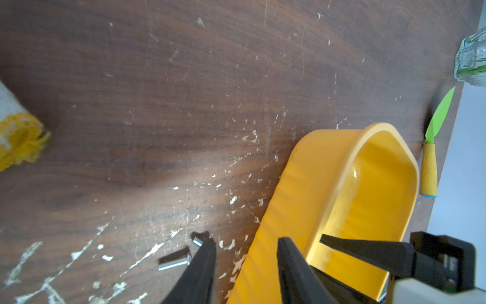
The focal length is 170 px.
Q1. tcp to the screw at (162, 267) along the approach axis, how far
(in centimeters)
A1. 1.6

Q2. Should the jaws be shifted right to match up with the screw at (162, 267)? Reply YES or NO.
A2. NO

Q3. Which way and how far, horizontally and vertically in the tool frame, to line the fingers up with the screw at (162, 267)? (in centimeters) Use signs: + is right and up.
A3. -6.3, -4.6

